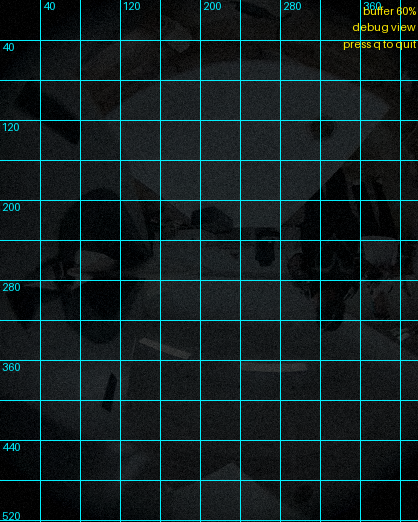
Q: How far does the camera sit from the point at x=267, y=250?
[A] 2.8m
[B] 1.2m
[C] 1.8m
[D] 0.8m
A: A
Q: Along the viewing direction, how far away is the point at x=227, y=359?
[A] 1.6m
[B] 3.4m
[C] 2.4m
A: C
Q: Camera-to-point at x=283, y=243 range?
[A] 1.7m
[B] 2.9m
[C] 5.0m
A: B
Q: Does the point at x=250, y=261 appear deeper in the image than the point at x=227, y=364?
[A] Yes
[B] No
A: A
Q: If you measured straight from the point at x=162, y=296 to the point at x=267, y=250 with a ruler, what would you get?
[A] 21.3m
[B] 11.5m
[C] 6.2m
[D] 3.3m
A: D
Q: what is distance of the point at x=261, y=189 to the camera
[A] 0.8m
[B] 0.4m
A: B
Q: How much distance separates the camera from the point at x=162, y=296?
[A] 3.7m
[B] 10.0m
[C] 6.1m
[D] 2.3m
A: A
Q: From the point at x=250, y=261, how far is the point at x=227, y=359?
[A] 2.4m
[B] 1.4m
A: A
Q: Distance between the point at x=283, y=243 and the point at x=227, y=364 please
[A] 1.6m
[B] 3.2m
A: B
